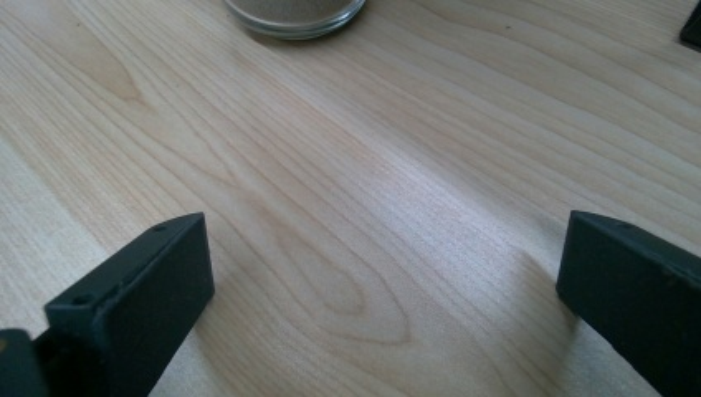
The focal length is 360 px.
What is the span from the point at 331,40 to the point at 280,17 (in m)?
0.020

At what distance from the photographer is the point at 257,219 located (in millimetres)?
101

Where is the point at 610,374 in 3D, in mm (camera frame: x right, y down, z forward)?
(62, 42, 84)

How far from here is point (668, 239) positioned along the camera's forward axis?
3.93 inches

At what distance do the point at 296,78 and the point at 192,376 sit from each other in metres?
0.095

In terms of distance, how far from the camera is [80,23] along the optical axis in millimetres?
138

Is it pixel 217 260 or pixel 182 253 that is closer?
pixel 182 253

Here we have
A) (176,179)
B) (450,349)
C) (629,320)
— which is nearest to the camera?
(629,320)

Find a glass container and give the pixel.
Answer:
(295, 15)

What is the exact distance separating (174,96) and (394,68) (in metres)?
0.077

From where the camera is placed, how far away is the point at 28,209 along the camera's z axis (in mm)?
102

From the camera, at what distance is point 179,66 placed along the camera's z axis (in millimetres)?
128

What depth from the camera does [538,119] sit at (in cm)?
11.9

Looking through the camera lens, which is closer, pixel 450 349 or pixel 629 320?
pixel 629 320

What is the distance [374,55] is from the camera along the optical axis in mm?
131

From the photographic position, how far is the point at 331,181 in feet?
0.351

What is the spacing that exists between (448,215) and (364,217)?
2.4 centimetres

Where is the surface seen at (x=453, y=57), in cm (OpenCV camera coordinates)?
(3.8, -5.2, 13.1)
